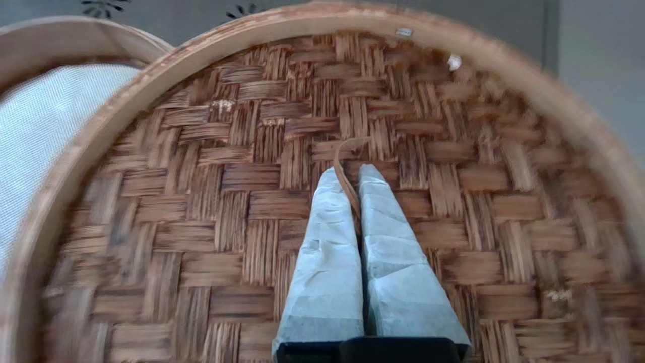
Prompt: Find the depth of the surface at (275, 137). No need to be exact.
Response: Approx. 18 cm

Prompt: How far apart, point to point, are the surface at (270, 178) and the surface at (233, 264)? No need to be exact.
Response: Approx. 5 cm

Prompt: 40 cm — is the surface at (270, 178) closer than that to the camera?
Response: Yes

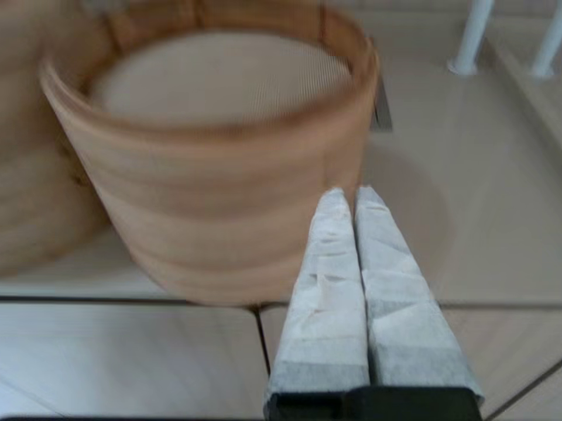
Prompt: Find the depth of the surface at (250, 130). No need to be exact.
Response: Approx. 24 cm

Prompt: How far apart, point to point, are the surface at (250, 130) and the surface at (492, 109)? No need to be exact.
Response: Approx. 52 cm

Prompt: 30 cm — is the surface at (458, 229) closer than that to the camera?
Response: No

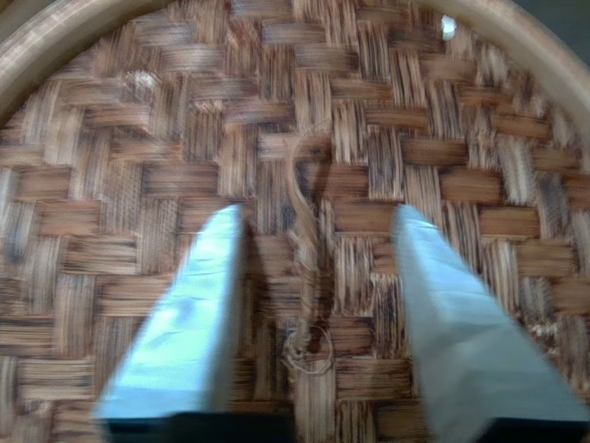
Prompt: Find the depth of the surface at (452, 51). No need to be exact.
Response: Approx. 15 cm

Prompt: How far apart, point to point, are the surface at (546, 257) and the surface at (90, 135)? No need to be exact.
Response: Approx. 16 cm

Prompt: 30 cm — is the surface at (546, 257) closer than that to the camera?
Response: Yes

